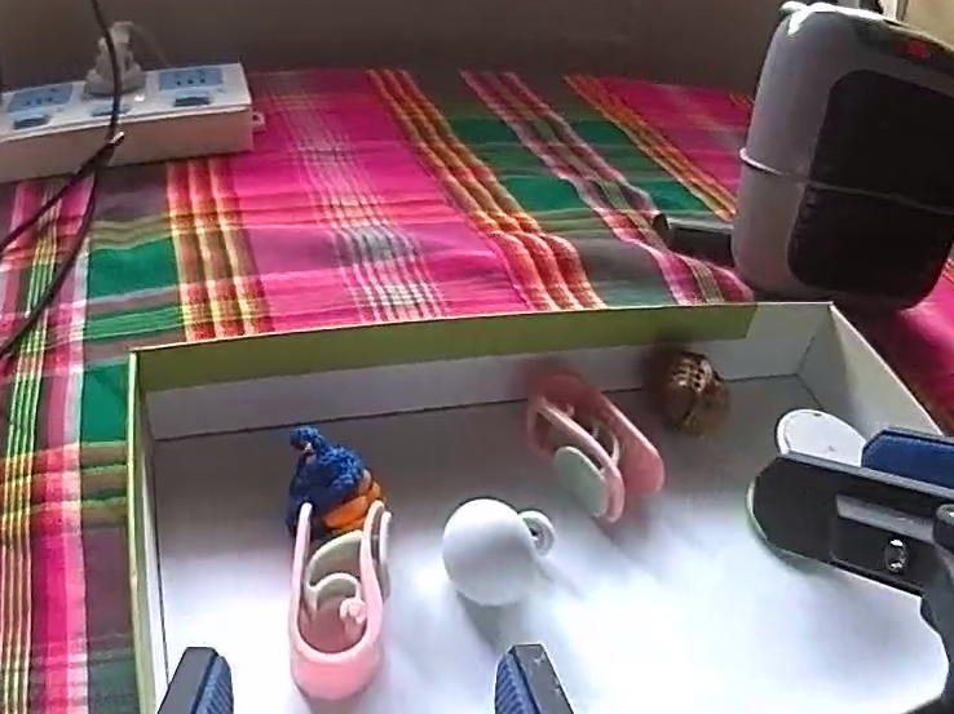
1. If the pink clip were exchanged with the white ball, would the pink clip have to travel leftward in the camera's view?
no
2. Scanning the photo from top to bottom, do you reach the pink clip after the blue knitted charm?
yes
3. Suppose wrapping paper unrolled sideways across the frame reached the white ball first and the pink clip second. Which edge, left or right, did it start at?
right
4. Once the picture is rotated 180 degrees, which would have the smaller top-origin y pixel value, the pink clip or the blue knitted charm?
the pink clip
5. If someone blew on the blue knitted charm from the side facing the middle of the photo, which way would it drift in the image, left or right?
left
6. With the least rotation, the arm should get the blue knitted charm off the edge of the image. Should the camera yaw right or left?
right
